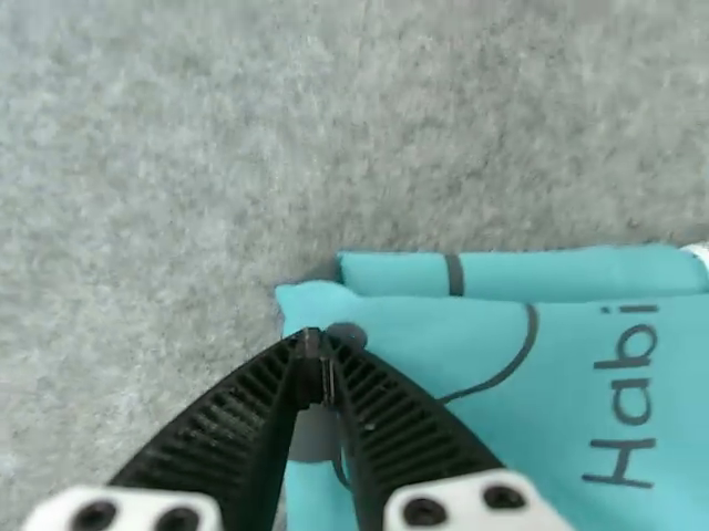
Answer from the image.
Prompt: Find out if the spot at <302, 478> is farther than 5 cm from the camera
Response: yes

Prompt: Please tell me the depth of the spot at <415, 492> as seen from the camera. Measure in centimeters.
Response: Its depth is about 7.4 cm.

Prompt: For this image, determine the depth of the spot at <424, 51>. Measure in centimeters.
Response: About 15.2 cm.

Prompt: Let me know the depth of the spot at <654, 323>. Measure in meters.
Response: Roughly 0.138 m from the viewpoint.

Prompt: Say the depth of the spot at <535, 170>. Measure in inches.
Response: It's about 6.2 in away.

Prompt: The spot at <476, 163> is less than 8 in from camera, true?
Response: yes

